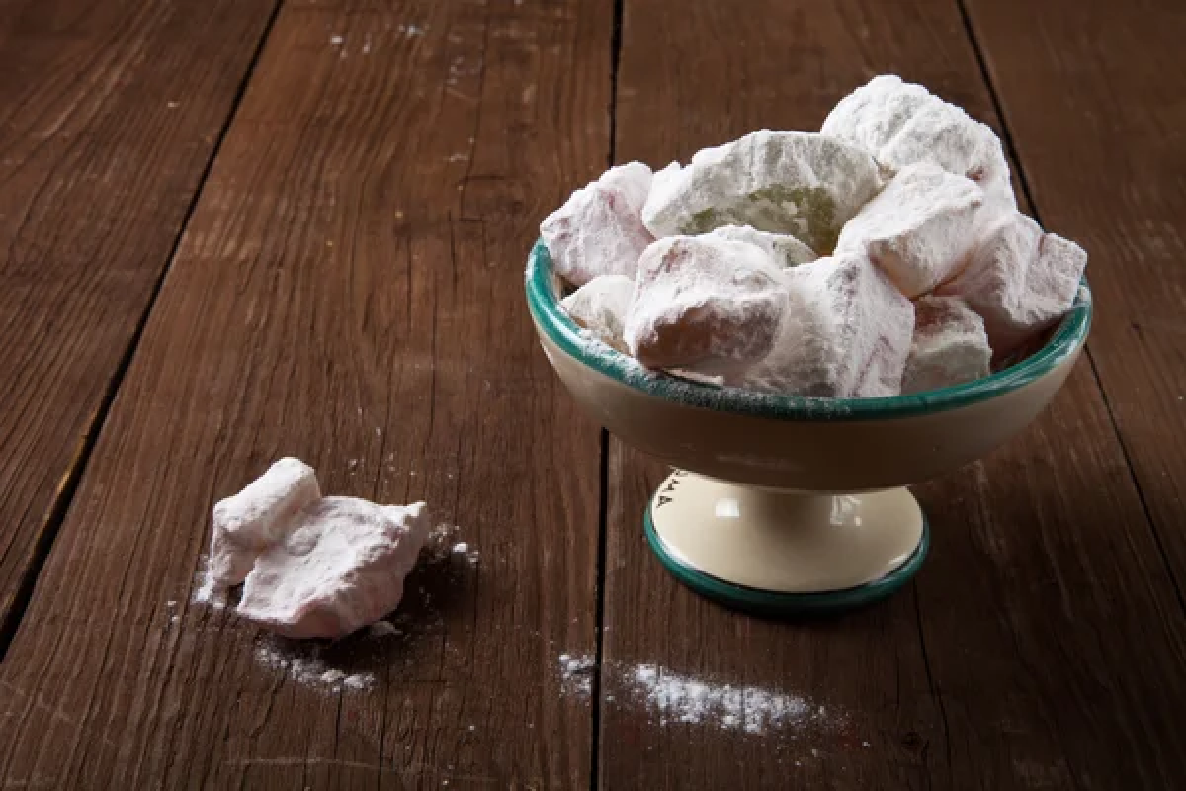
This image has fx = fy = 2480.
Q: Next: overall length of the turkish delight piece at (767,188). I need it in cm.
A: 5.2 cm
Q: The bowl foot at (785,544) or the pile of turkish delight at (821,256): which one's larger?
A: the pile of turkish delight
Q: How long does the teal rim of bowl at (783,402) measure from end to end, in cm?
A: 11.4 cm
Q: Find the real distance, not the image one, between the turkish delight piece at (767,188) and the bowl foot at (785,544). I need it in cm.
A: 9.0 cm
